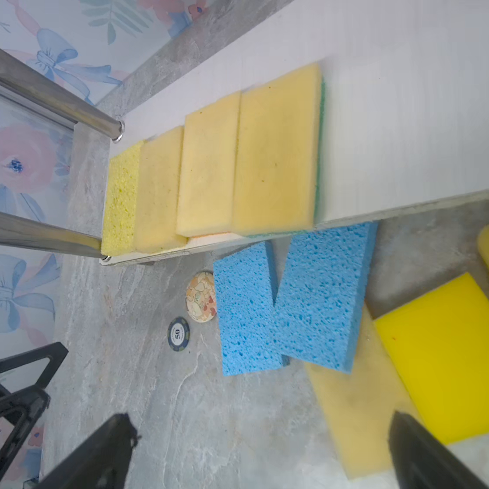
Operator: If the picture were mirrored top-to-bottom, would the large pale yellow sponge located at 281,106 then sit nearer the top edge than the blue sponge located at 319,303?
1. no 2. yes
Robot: 1
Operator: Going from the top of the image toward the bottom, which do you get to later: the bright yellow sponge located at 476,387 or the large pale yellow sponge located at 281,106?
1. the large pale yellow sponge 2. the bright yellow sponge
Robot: 2
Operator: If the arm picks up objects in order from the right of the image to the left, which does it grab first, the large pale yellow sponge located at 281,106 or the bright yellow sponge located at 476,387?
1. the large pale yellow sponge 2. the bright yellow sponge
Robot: 2
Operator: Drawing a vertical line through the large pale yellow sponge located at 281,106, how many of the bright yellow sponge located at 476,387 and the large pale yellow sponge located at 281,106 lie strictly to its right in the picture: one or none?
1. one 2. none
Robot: 1
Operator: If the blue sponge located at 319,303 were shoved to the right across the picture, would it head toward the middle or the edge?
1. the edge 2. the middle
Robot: 1
